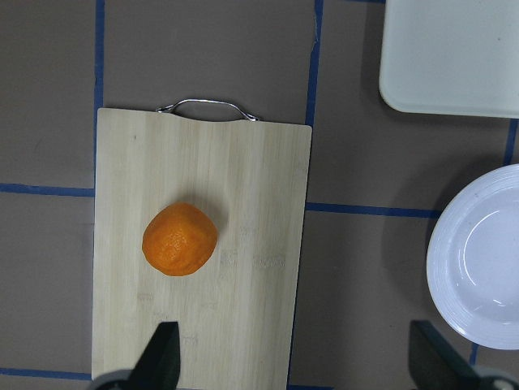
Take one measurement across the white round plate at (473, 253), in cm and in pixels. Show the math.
Actual size ≈ 19.0 cm
Opposite edges: (472, 183), (472, 340)
Size in the image = 340 − 183 = 157 px
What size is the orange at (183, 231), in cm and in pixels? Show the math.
Actual size ≈ 7.6 cm
Opposite edges: (159, 270), (199, 209)
Size in the image = √((199 − 159)² + (270 − 209)²) = 73 px
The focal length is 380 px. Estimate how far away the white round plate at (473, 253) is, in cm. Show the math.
Depth = focal length × actual size ÷ size in the image = 380 × 19.0 ÷ 157 = 46.0 cm
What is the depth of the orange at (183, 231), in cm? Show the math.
Depth = focal length × actual size ÷ size in the image = 380 × 7.6 ÷ 73 = 39.6 cm
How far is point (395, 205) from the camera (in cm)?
45.6
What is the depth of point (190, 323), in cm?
46.3
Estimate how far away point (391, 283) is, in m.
0.47
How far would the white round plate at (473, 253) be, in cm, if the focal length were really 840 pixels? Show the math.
Depth = focal length × actual size ÷ size in the image = 840 × 19.0 ÷ 157 = 101.7 cm
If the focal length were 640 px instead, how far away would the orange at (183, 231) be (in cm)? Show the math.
Depth = focal length × actual size ÷ size in the image = 640 × 7.6 ÷ 73 = 66.6 cm
